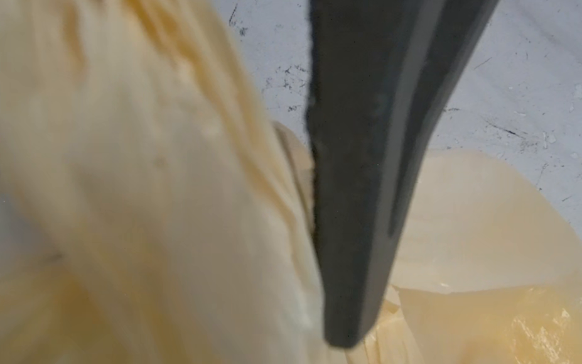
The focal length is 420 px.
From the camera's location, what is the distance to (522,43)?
322 mm

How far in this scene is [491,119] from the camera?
0.319 metres

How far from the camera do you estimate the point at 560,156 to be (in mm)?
297

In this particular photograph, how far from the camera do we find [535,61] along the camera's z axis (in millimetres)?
316

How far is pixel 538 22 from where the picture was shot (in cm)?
32.1

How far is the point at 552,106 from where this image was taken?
305 millimetres

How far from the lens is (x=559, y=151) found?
298 mm

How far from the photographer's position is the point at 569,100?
0.302 meters
